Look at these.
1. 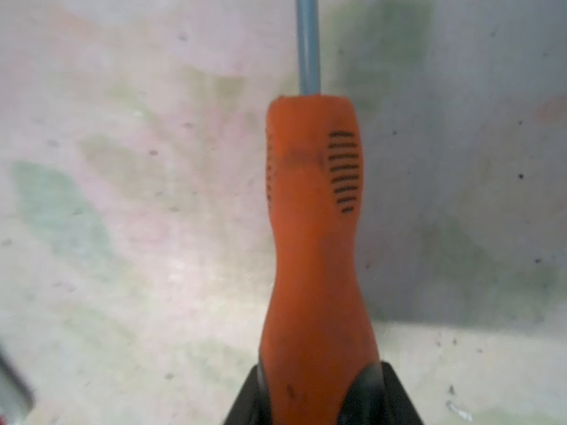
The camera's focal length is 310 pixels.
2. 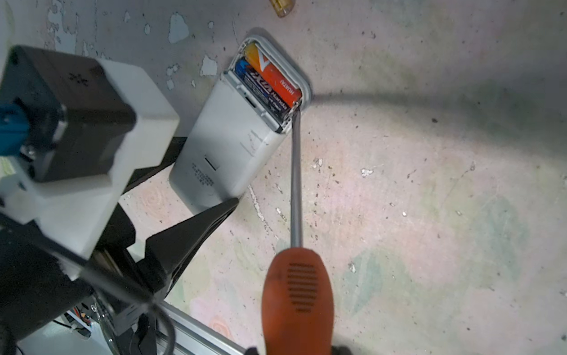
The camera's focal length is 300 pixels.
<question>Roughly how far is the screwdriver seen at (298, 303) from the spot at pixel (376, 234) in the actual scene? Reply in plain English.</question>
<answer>approx 11.7 centimetres</answer>
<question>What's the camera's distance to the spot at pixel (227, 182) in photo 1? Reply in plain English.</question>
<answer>Estimated at 10.9 centimetres.</answer>
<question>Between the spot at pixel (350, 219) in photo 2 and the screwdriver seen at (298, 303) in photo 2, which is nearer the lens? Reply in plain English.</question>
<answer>The closer one is the screwdriver seen at (298, 303) in photo 2.</answer>
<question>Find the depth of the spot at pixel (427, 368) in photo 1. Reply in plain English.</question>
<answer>Roughly 11.2 centimetres.</answer>
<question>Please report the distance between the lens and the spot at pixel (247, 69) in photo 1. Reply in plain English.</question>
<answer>Looks like 9.6 centimetres.</answer>
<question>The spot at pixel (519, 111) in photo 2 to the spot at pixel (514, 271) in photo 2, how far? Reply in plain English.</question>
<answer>About 7.7 centimetres apart.</answer>
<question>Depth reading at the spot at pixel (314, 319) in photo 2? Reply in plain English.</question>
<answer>Somewhere near 8.0 centimetres.</answer>
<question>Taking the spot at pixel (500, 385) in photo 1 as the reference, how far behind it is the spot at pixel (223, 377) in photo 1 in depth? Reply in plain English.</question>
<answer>2.7 centimetres more distance.</answer>
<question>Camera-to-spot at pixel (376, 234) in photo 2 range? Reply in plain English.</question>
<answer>18.6 centimetres.</answer>
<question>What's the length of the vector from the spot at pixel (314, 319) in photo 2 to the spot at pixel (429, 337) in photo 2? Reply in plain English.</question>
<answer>My estimate is 14.7 centimetres.</answer>
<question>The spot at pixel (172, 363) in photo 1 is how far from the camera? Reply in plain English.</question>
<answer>That's 13.9 centimetres.</answer>
